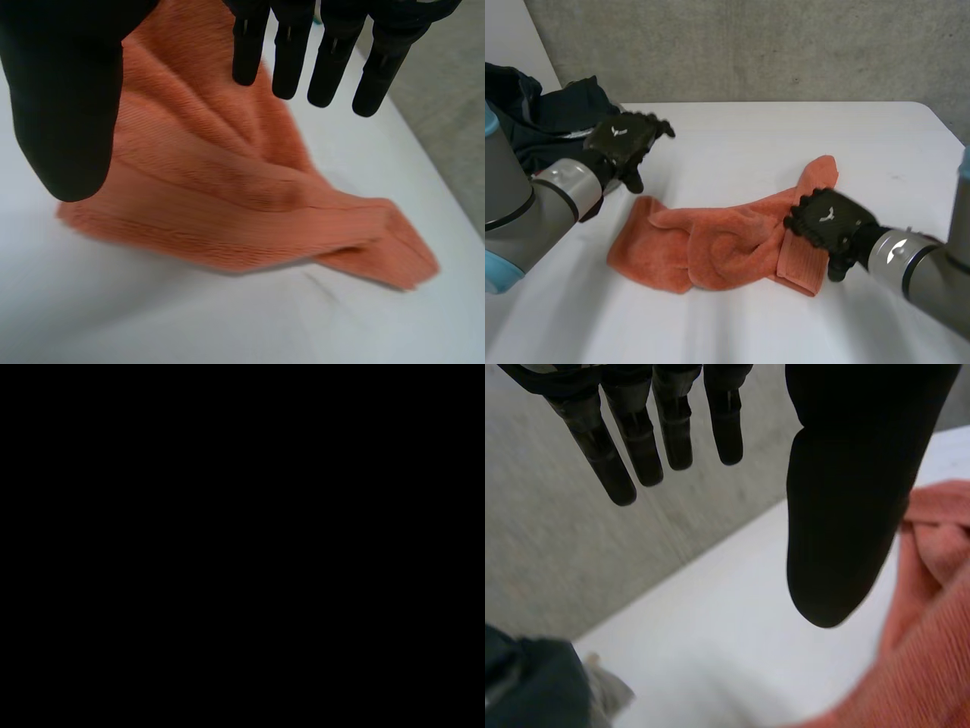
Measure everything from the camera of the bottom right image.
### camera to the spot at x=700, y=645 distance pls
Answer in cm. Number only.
39.4

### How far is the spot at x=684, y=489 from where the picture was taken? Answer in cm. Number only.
69.3

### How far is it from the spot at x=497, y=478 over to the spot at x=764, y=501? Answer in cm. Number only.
58.3

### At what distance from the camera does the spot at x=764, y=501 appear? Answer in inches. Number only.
32.0

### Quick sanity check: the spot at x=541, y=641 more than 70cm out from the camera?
no

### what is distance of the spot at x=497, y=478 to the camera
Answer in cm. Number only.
51.8

